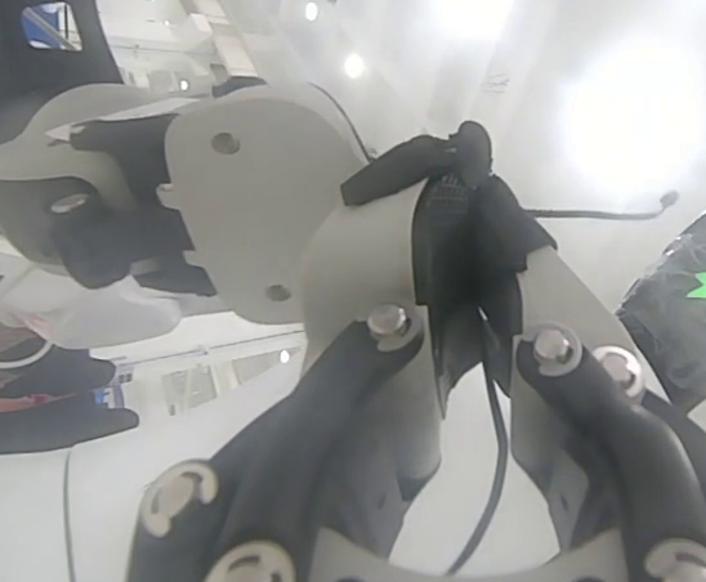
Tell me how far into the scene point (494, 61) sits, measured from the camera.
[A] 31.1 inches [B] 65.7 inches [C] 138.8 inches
[C]
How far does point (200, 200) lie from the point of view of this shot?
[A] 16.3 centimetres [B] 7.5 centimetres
[A]
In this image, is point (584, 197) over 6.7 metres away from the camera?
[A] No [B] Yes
[A]
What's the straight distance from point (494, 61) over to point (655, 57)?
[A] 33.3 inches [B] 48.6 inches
[B]
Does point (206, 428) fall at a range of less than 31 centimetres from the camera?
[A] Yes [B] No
[B]
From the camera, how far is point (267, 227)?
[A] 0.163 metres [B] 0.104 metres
[A]
